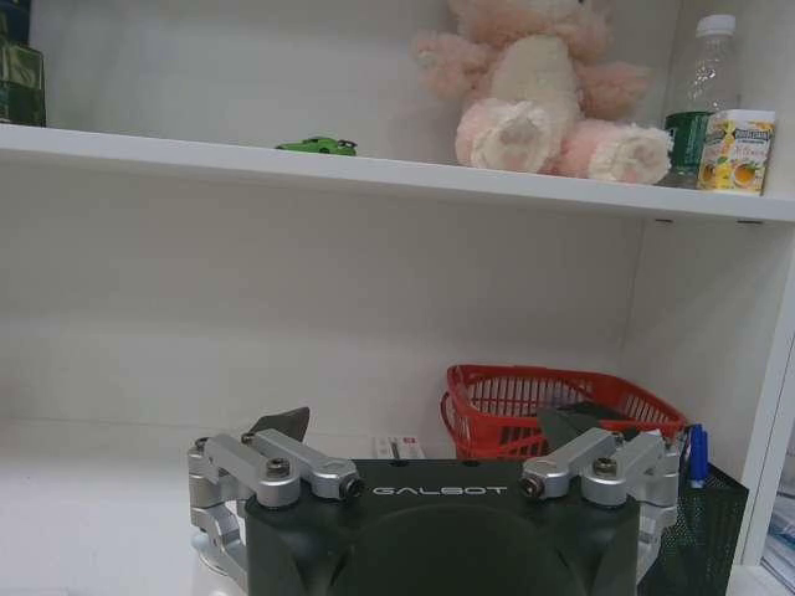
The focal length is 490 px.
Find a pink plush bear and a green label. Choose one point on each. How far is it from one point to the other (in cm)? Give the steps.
Pink plush bear: at (519, 65), depth: about 49.7 cm
Green label: at (686, 127), depth: about 49.1 cm
Offset in the image plane: about 17.9 cm
Depth offset = 49.7 - 49.1 = 0.6 cm
Straight-line distance = sqrt(offset in the image plane^2 + depth offset^2) = sqrt(17.9^2 + 0.6^2) = 17.9 cm
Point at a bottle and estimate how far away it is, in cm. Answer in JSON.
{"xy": [704, 83], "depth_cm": 48.7}
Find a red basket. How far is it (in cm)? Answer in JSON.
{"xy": [519, 394], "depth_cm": 67.0}
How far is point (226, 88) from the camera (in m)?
0.589
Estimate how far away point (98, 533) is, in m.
0.443
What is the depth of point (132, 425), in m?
0.650
